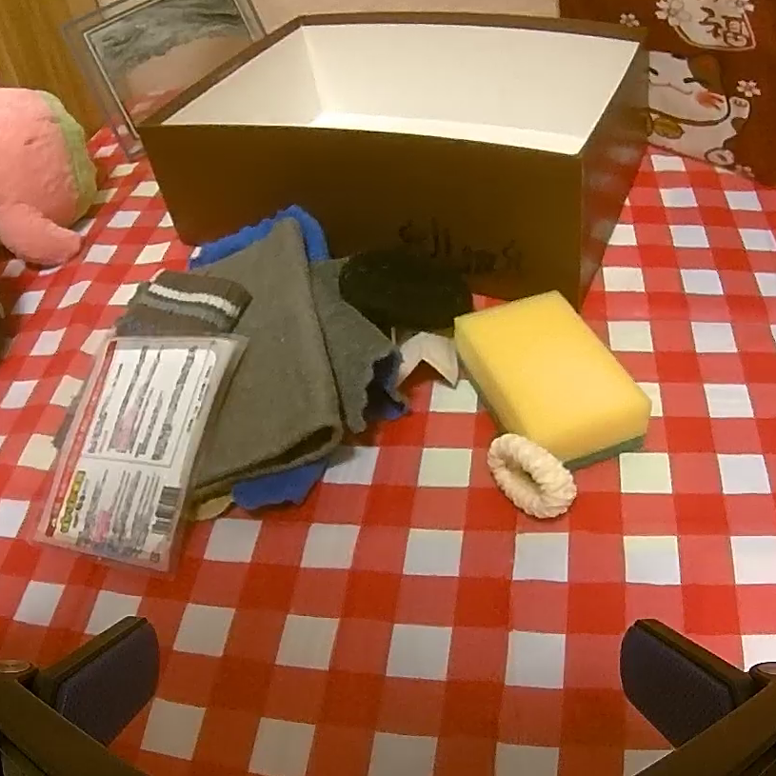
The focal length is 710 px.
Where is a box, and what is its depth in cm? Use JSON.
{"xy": [484, 145], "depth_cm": 37.4}
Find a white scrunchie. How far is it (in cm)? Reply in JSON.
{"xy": [526, 471], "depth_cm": 33.9}
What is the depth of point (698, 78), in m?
0.48
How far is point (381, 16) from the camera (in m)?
0.57
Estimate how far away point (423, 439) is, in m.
0.40
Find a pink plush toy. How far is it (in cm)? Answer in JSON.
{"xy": [12, 170], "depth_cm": 52.6}
